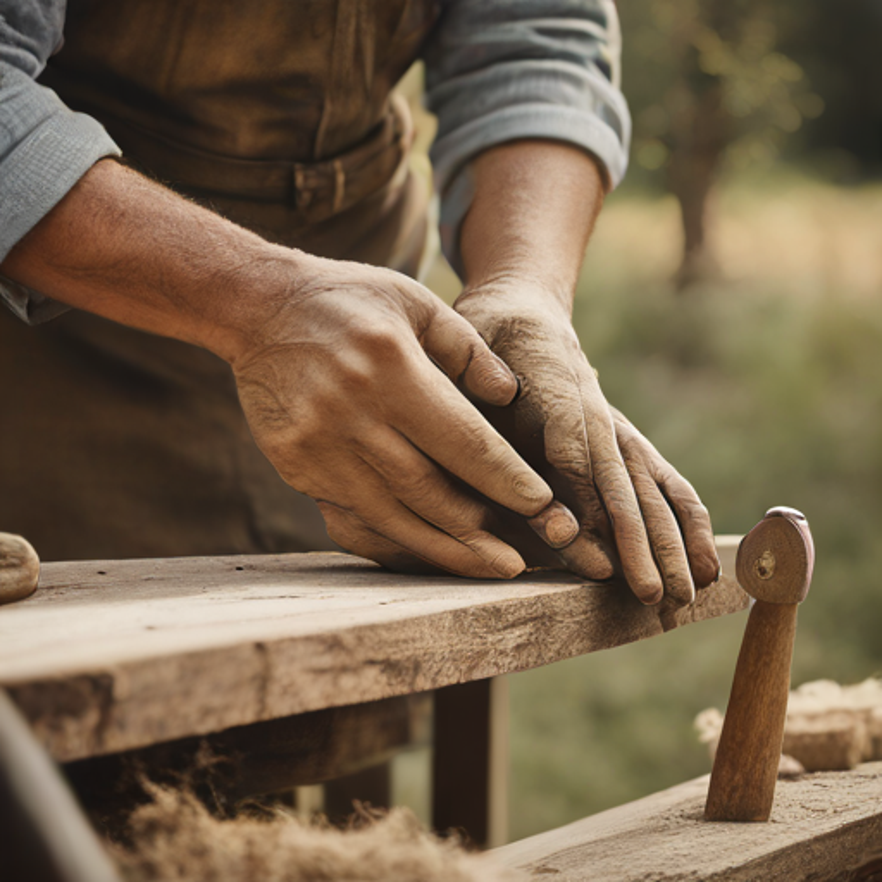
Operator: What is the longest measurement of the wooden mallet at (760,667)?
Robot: 17.7 centimeters
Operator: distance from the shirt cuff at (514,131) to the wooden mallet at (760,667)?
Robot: 46.9 centimeters
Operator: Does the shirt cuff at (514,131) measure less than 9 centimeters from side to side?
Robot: no
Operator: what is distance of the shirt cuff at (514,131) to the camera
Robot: 112.1 centimeters
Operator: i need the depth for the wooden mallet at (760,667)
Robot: 84.7 centimeters
